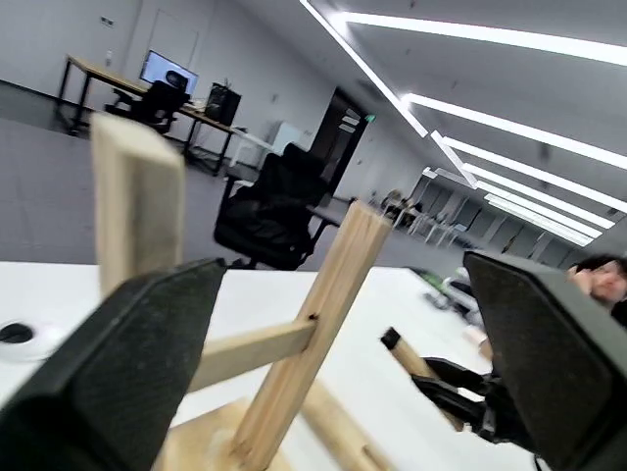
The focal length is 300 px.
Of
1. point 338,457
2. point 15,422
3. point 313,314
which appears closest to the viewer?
point 15,422

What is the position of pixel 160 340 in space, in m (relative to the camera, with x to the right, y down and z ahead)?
(-0.036, 0.020, 0.065)

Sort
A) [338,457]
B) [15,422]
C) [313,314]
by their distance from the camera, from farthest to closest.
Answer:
[338,457], [313,314], [15,422]

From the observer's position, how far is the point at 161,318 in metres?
0.065

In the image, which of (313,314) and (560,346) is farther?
(313,314)

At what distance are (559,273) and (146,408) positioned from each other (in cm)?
9.6

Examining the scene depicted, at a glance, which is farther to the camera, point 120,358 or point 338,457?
point 338,457

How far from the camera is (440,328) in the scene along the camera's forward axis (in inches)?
34.28

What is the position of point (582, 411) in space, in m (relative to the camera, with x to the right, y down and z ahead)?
(0.046, 0.029, 0.053)

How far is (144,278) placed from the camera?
0.210ft

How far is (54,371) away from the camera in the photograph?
0.150ft

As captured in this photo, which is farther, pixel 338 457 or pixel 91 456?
pixel 338 457

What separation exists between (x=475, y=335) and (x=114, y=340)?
1006 mm

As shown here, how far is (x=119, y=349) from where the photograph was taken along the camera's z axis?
5.4 centimetres

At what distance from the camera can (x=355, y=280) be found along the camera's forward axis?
210 millimetres

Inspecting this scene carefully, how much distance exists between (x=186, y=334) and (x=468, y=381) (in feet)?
1.144

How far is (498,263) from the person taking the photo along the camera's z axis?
79 mm

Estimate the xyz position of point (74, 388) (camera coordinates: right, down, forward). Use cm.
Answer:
(-3.8, 2.1, 4.5)

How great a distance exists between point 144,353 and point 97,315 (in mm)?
11

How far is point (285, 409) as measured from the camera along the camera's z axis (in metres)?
0.234

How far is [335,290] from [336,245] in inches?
1.32

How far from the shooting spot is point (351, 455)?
0.324 meters
